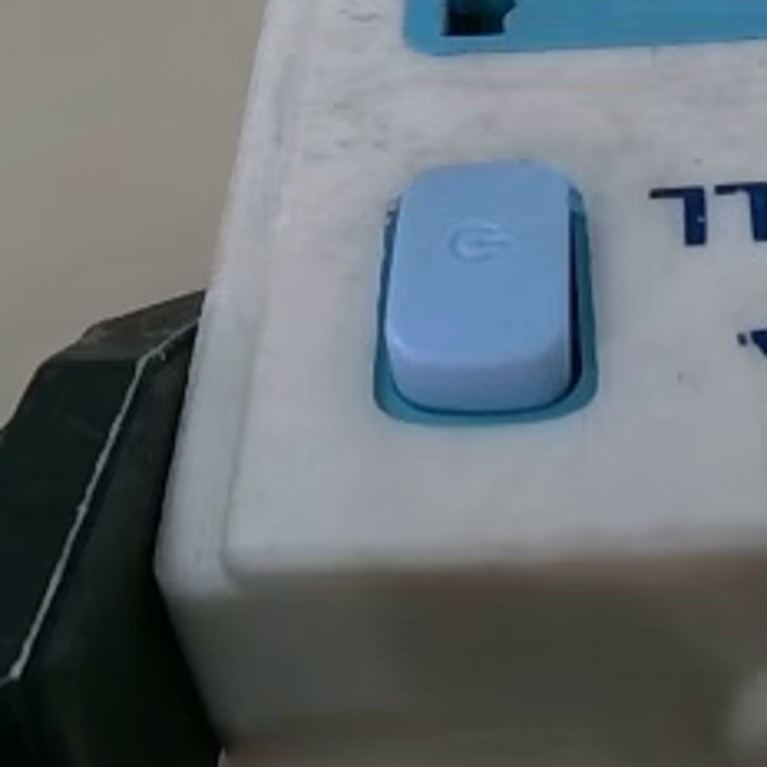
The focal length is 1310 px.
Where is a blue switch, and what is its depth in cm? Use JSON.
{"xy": [484, 236], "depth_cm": 7.5}
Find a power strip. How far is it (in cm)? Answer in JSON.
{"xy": [666, 408], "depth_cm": 7.1}
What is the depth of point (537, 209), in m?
0.08
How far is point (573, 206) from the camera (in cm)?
8.0
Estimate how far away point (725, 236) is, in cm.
7.9
